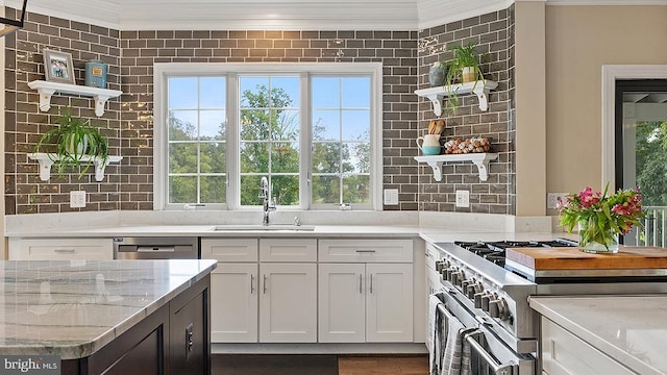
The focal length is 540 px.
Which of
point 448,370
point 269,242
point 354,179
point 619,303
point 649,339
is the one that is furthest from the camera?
point 354,179

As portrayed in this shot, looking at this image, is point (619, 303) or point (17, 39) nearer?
point (619, 303)

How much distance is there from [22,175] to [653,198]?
4454 millimetres

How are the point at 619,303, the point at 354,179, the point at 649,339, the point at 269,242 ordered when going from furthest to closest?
1. the point at 354,179
2. the point at 269,242
3. the point at 619,303
4. the point at 649,339

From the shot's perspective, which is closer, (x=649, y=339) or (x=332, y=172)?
(x=649, y=339)

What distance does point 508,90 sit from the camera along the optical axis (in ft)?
12.3

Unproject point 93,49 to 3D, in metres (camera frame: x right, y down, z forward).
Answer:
(-1.86, -1.07, 4.15)

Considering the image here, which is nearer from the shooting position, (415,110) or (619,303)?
(619,303)

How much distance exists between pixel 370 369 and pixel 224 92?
2.42m

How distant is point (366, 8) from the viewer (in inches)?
165

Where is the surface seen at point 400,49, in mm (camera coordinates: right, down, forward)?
(534, -1098, 4258)

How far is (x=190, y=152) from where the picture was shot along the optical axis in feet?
14.4

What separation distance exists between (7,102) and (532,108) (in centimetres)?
364

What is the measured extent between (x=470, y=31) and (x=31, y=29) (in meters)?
3.18

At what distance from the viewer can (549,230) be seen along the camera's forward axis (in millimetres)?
3656

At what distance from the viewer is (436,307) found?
262 cm

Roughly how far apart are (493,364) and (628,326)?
0.60 m

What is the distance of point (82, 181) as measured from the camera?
4.14 meters

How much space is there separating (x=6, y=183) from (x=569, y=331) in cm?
374

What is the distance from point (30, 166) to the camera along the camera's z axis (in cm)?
387

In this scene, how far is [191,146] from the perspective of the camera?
4.38 metres

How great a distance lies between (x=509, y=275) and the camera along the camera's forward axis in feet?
6.45

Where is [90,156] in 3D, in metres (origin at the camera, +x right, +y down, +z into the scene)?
(-1.81, -0.23, 3.98)
